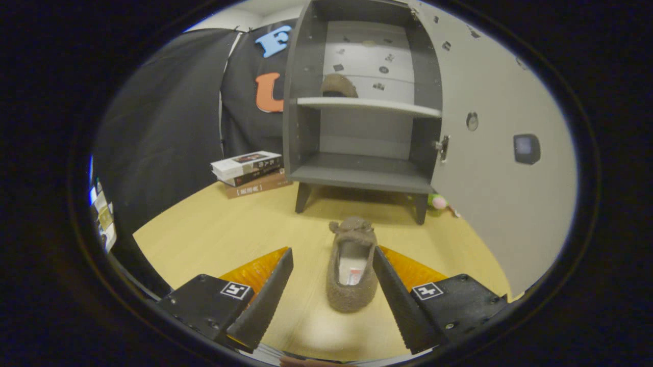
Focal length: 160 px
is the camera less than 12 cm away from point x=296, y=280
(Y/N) N.
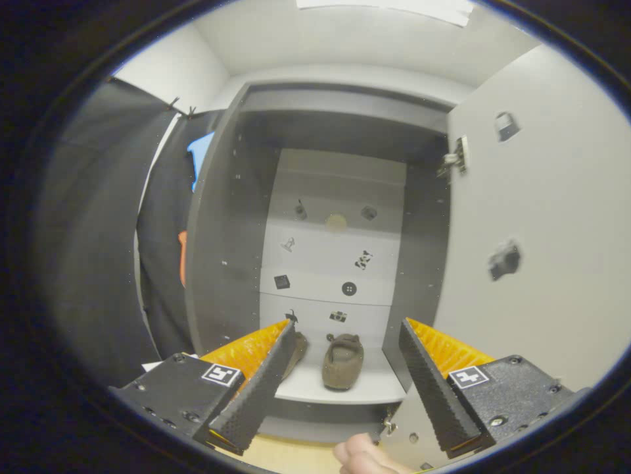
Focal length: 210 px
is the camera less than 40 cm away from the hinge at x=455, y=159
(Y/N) Y.
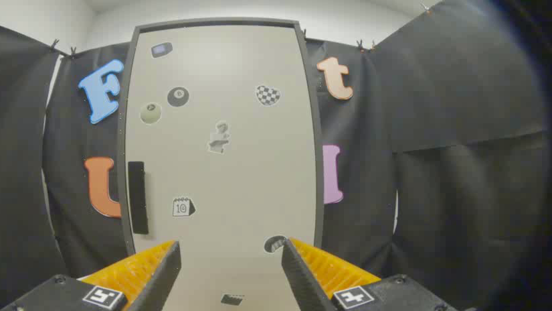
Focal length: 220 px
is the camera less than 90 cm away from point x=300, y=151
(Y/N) Y.
